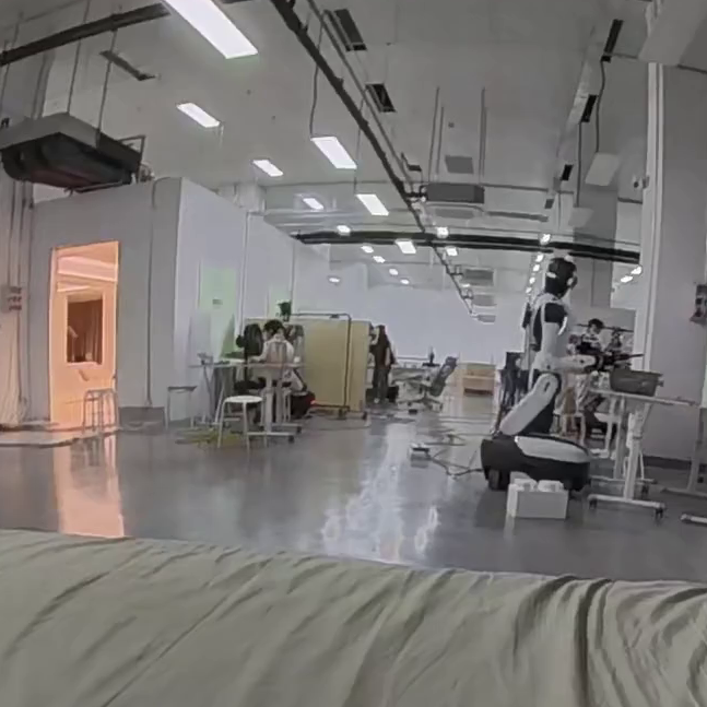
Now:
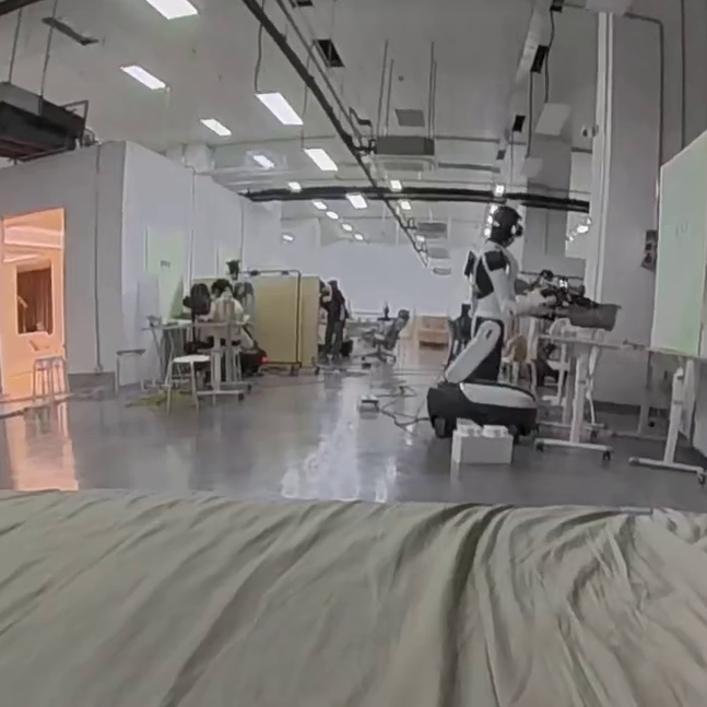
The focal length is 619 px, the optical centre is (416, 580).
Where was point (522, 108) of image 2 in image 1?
[571, 158]
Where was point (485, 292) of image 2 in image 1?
[540, 344]
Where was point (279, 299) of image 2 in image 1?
[328, 342]
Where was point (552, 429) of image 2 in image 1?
[603, 484]
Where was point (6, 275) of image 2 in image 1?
[58, 305]
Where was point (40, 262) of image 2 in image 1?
[92, 294]
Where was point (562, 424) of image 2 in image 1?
[613, 479]
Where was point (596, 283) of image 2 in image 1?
[645, 336]
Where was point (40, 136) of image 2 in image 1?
[97, 168]
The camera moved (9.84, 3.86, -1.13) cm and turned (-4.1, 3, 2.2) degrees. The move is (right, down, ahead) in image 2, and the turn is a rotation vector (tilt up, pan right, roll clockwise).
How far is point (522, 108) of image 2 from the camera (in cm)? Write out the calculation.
In image 1: (571, 158)
Lens distortion: too large to triangulate
Estimated depth ≈ 564.4 cm
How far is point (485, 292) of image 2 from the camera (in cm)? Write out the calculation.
In image 1: (540, 344)
Lens distortion: too large to triangulate
Estimated depth ≈ 371.1 cm
